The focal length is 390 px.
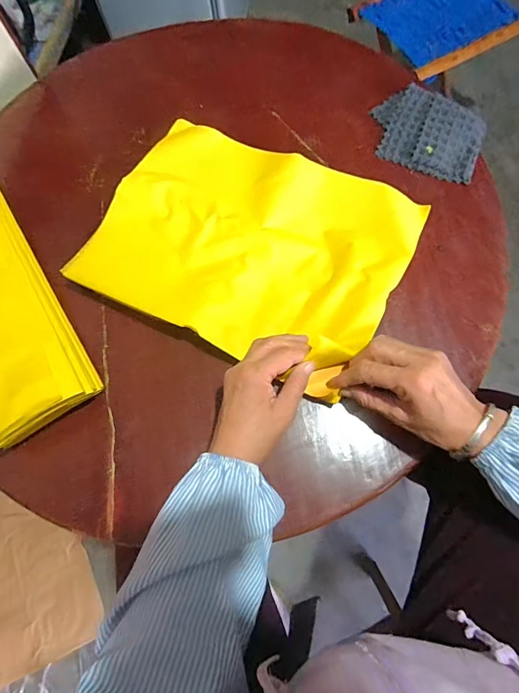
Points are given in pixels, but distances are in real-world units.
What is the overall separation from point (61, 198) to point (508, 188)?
1200mm

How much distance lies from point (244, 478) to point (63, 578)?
0.76 m

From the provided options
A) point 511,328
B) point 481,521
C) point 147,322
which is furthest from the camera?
point 511,328

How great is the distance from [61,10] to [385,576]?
1.70 m

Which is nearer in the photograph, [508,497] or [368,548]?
[508,497]

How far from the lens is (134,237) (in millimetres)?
464

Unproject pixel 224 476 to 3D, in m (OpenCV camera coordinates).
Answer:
(-0.029, 0.109, 0.326)

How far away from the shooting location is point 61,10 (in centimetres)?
112.9

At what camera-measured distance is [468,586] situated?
37.4cm

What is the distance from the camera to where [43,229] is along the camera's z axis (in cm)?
50.6

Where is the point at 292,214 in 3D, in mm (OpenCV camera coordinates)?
(41, -160, 473)

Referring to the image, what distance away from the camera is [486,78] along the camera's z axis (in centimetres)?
113.2

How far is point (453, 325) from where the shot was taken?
1.456 ft

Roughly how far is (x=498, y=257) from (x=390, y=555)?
0.63 metres

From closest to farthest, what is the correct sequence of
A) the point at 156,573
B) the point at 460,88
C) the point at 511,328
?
the point at 156,573 → the point at 511,328 → the point at 460,88

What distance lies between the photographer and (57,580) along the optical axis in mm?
834

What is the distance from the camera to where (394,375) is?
347 millimetres

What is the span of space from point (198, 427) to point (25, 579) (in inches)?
28.88

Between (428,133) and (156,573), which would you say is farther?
(428,133)

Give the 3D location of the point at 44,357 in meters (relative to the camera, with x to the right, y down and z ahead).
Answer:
(-0.222, 0.011, 0.402)

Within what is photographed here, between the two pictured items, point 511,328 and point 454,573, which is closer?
point 454,573

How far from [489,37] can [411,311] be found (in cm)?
82.6

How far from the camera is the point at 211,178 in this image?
0.47 m
